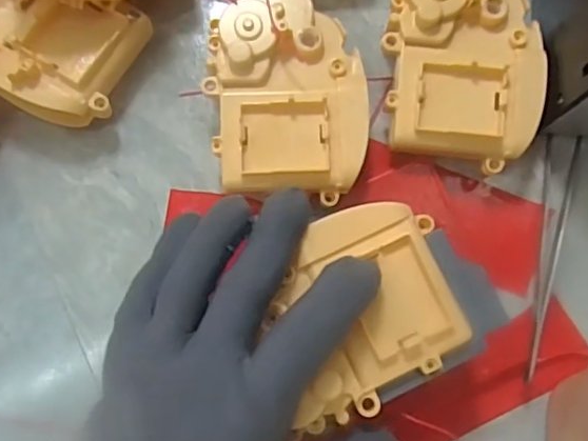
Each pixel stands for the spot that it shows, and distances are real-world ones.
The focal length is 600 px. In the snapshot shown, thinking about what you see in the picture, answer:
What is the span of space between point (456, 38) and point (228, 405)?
0.197 metres

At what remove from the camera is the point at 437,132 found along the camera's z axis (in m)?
0.272

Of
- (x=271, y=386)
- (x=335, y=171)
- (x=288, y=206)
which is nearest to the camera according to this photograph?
(x=271, y=386)

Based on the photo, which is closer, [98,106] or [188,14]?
[98,106]

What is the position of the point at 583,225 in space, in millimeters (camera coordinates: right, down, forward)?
(144, 3, 295)

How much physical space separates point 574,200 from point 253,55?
174 mm

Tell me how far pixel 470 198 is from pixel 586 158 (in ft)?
0.209

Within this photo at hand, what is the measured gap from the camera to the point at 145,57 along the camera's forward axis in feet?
1.015

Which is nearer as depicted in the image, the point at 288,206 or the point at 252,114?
the point at 288,206

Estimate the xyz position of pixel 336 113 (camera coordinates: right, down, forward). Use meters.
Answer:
(0.019, -0.049, 0.272)

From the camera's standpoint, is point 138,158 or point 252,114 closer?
point 252,114

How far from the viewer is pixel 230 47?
0.270m

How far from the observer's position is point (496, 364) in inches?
10.97

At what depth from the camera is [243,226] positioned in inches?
9.27

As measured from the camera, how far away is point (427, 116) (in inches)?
10.78

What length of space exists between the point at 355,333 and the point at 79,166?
0.163 meters

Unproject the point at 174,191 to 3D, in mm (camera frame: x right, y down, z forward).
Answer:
(-60, -15, 300)

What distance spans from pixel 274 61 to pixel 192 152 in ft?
0.202

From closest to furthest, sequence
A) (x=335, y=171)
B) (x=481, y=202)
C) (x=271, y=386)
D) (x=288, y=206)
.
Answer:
(x=271, y=386), (x=288, y=206), (x=335, y=171), (x=481, y=202)

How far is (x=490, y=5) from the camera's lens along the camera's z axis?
0.281 metres

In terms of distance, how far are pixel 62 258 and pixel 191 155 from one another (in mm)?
80

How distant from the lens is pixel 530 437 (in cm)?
28.0

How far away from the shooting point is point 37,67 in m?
0.274
